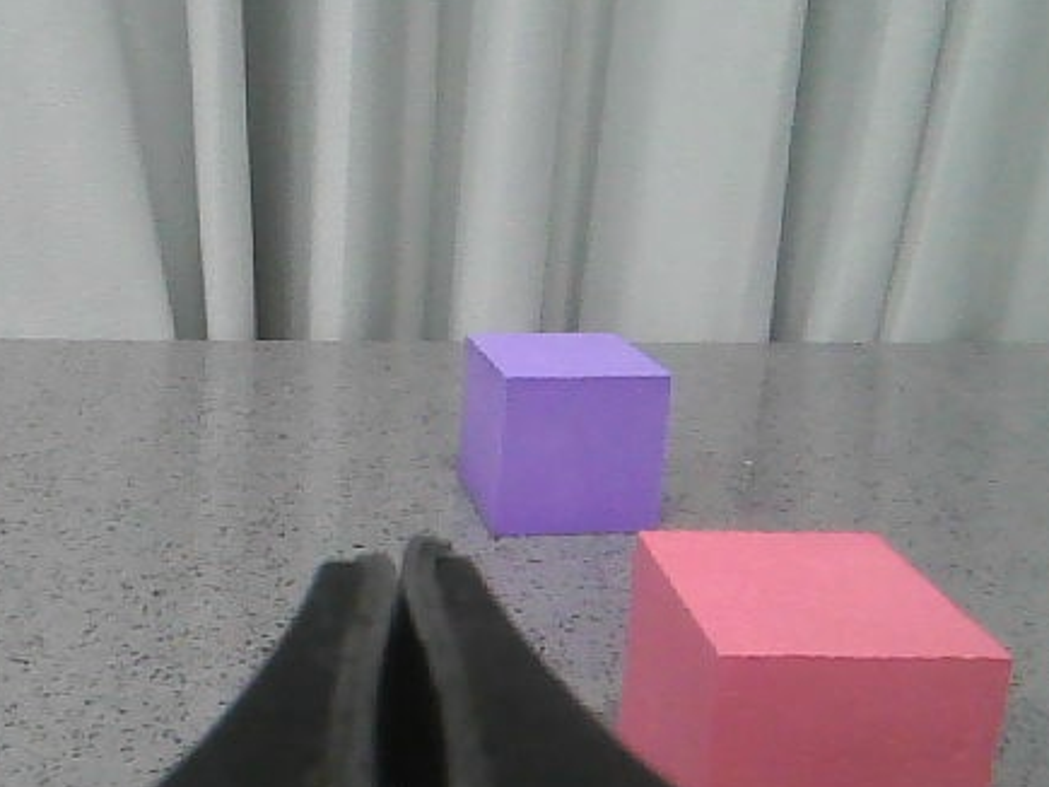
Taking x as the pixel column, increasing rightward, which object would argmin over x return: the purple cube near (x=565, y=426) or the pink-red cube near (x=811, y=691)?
the purple cube
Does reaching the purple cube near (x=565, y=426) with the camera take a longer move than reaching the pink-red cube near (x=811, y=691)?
yes
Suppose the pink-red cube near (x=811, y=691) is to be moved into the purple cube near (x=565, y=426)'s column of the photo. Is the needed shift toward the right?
no
